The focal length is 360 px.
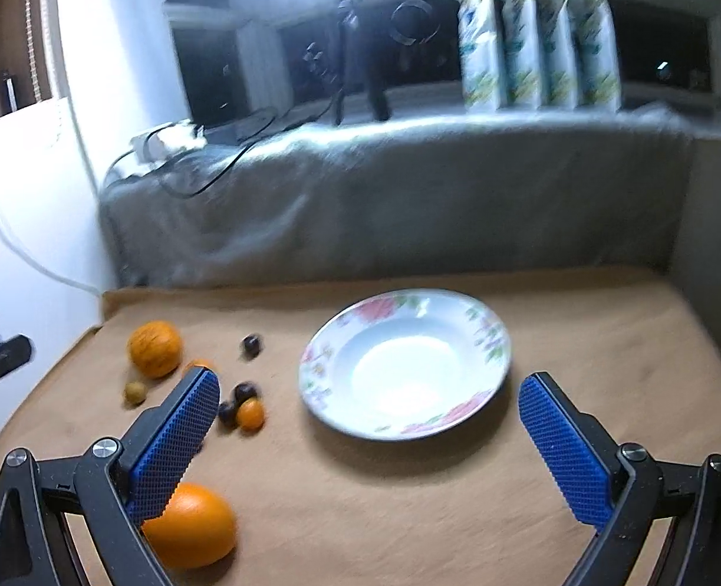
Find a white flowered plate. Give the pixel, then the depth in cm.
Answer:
[403,362], 33.6 cm

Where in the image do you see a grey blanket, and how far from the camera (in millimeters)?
(394,204), 376 millimeters

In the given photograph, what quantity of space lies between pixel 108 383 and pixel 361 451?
34.7cm

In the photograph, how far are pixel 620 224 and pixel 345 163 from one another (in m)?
0.318

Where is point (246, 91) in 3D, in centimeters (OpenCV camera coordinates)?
(-37.2, -64.1, 99.4)

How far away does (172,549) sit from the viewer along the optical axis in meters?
0.163

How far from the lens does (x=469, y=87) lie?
1.495 ft

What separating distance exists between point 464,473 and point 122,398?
1.251 feet

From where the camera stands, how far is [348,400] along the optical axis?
0.300m

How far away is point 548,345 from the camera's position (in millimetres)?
309

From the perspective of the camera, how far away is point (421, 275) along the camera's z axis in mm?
422

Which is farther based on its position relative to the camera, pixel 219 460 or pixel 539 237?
pixel 539 237

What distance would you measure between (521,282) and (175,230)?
17.99 inches

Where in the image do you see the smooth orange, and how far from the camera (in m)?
(189, 524), 0.176 m

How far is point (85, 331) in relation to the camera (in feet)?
1.549

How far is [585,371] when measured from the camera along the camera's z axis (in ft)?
0.894

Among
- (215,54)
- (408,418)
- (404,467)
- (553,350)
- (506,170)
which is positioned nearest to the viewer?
(404,467)

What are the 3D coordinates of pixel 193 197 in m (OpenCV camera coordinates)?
(-0.216, -0.121, 0.423)

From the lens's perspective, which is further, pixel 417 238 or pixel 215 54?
pixel 215 54

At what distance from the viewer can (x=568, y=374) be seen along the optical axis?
0.905 ft
